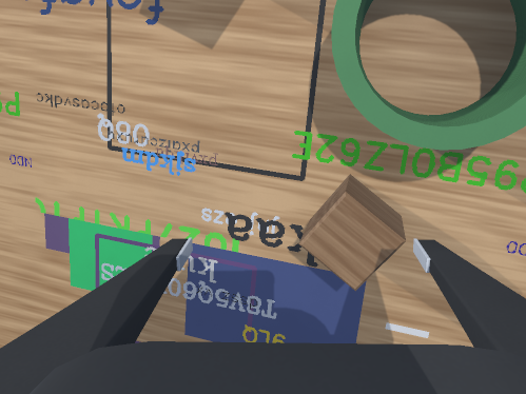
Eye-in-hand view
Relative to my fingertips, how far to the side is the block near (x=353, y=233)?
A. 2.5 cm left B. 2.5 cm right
B
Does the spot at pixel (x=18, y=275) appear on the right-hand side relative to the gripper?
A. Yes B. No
B
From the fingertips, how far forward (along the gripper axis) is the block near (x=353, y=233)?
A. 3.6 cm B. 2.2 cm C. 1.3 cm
A
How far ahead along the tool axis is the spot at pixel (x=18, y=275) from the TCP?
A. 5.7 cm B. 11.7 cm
B
